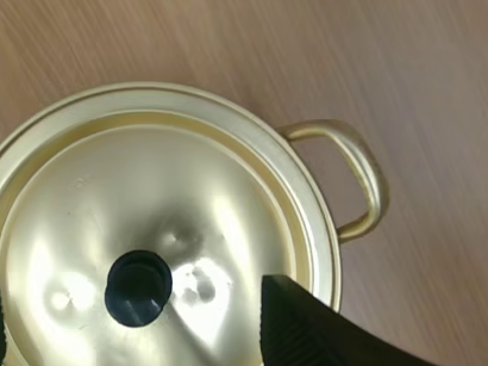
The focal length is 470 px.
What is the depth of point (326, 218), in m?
0.195
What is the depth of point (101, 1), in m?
0.269
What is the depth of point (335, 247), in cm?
19.6
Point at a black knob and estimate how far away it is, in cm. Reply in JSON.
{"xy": [138, 287], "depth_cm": 16.6}
